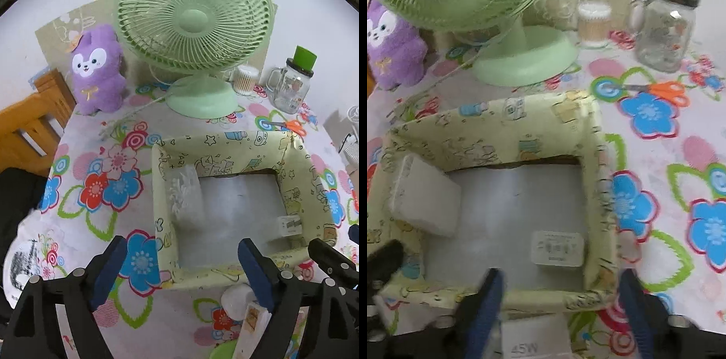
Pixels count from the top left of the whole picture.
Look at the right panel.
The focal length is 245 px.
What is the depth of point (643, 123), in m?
0.29
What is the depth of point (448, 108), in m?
0.32
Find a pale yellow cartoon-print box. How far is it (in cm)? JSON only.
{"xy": [498, 114], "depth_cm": 18.7}
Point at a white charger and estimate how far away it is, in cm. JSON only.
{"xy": [558, 247], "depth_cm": 18.6}
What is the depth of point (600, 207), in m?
0.15
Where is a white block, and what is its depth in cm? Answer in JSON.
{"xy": [425, 198], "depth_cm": 19.6}
